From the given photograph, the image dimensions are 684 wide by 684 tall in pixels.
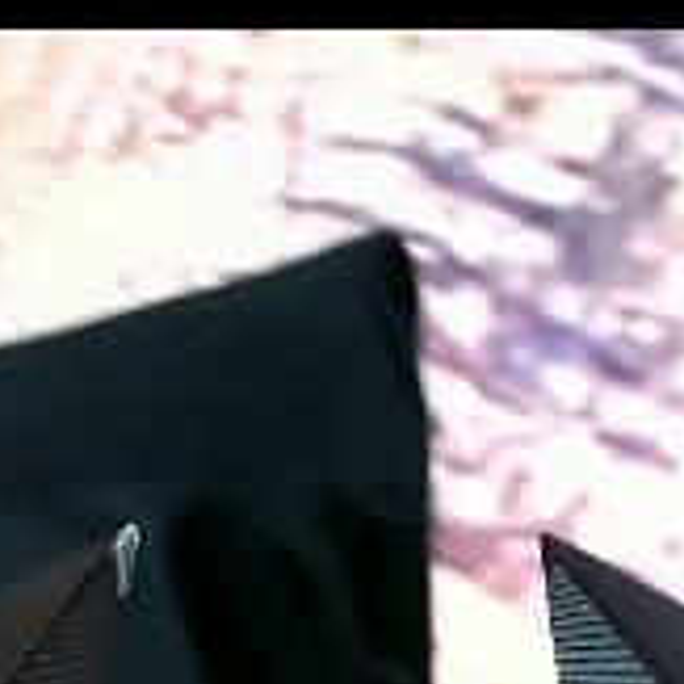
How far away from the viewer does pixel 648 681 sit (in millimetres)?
141

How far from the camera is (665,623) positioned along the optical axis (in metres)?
0.150

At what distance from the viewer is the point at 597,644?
160 millimetres

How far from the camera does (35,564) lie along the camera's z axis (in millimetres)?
389

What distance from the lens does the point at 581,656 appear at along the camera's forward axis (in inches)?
6.60

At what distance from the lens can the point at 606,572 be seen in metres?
0.175

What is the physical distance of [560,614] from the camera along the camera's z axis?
0.177m

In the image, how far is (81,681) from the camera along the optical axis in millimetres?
165

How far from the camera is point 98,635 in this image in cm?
17.3
